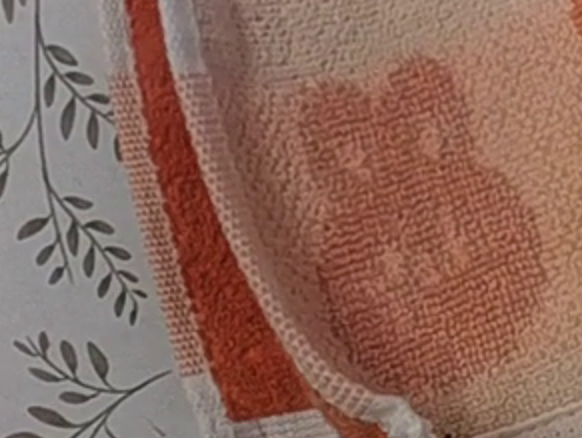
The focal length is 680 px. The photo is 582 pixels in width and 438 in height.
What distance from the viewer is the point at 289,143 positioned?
127 mm

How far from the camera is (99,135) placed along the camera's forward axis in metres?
0.132

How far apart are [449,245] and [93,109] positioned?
7.4 cm

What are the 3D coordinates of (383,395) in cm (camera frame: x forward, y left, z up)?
(12.0, -1.6, -3.2)

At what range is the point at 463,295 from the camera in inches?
4.86

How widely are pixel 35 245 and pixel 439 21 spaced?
9.1cm

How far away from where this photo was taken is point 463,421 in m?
0.124

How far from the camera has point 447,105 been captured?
0.125 m

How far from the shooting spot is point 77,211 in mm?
132

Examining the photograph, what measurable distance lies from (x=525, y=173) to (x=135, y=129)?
7.5cm

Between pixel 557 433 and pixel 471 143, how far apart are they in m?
0.059

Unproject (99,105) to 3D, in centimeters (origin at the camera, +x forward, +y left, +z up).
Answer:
(13.2, 3.9, 2.2)

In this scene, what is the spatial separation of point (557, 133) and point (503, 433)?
59 millimetres

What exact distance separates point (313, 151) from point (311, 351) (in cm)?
3.7

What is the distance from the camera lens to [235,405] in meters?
0.129

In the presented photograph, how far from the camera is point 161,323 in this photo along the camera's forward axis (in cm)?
13.1

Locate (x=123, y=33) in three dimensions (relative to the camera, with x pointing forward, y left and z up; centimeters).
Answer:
(13.1, 3.5, 3.6)

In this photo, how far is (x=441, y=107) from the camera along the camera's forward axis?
0.125m
